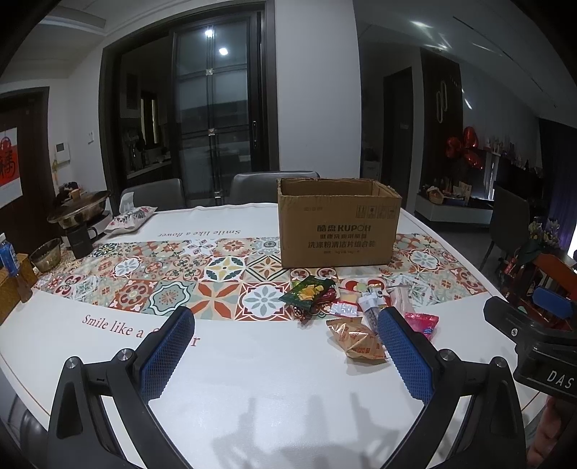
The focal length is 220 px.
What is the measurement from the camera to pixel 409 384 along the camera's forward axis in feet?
0.215

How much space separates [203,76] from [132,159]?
186.6 centimetres

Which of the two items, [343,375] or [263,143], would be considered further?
[263,143]

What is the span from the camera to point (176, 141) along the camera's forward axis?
1.450 meters

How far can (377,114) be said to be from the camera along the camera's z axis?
3.069 metres

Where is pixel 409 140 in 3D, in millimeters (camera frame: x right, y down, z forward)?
(1659, -1402, 2397)

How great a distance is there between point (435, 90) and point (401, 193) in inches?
63.14

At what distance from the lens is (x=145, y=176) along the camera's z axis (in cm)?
205.7

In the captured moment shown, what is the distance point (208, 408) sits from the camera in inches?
7.63

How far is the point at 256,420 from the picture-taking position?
18.5 centimetres

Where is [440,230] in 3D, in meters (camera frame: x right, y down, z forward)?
(1.880, -0.181, 2.231)

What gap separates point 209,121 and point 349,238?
1533mm

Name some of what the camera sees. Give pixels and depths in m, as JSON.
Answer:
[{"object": "white table", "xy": [252, 379], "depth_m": 0.234}, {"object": "open cardboard box", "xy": [338, 231], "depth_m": 0.400}, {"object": "patterned runner", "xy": [162, 277], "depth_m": 0.424}, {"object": "gold pouch", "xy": [355, 339], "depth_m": 0.243}, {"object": "snacks", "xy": [347, 306], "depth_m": 0.330}, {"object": "pink wrapper", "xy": [422, 321], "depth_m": 0.266}]

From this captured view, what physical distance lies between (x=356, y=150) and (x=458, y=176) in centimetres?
177.6

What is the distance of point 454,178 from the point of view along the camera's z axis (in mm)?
2122

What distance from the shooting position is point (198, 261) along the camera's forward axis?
47.6 cm

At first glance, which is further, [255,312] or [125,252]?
[125,252]

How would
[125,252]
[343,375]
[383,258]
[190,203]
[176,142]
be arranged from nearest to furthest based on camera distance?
[343,375] → [383,258] → [125,252] → [176,142] → [190,203]
